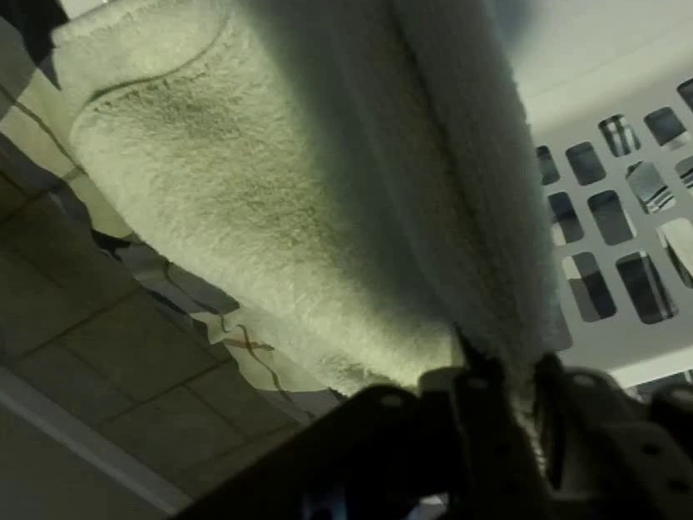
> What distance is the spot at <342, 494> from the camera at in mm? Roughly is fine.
103 mm
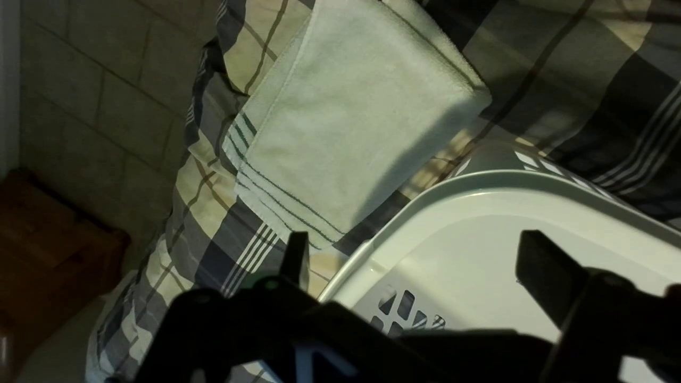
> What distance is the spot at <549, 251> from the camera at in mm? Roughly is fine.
138 mm
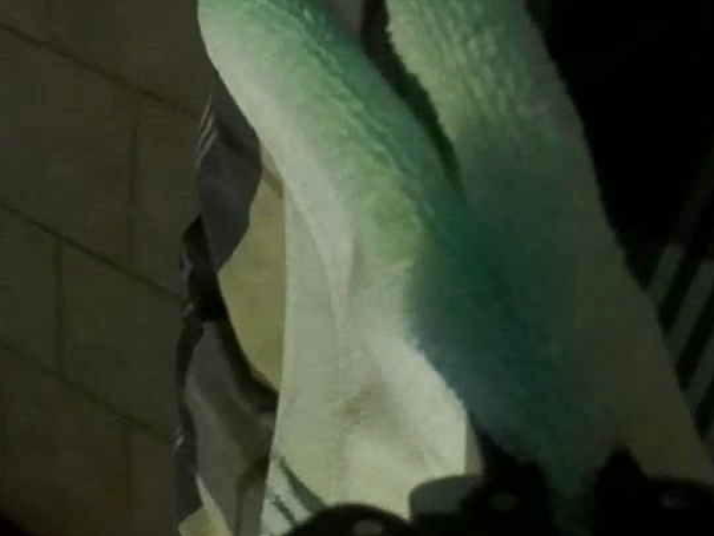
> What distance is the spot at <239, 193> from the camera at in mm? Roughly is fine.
466 mm
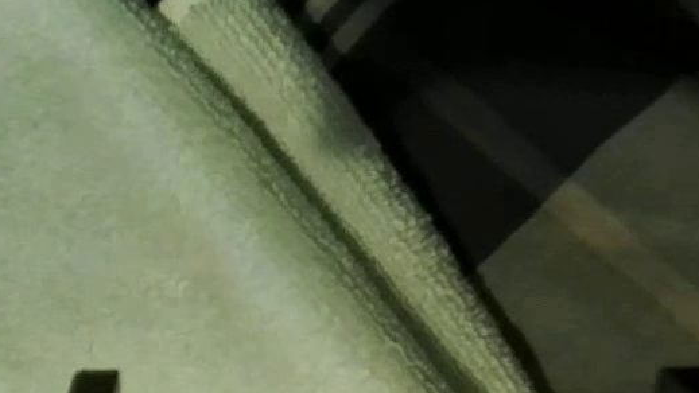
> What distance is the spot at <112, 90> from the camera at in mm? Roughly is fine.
264 mm
